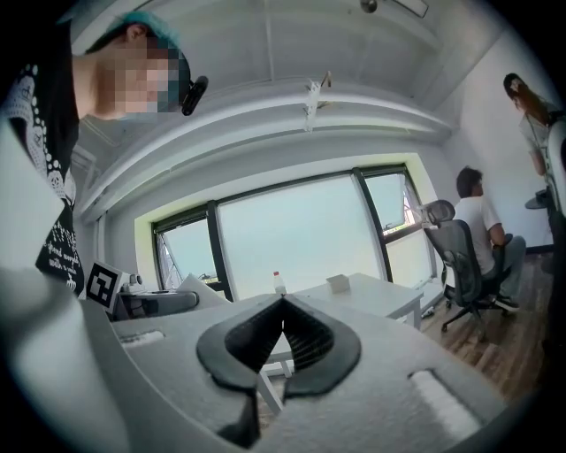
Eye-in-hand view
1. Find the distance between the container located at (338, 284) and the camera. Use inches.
About 29.2 in.
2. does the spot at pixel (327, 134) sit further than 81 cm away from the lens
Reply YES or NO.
YES
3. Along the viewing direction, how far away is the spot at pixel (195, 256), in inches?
Roughly 54.3 in from the viewpoint.
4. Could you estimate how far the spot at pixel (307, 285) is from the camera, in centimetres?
Approximately 128.1 cm.
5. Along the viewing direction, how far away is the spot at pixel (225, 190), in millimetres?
1207 mm or so.
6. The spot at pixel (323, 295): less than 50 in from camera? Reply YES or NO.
YES
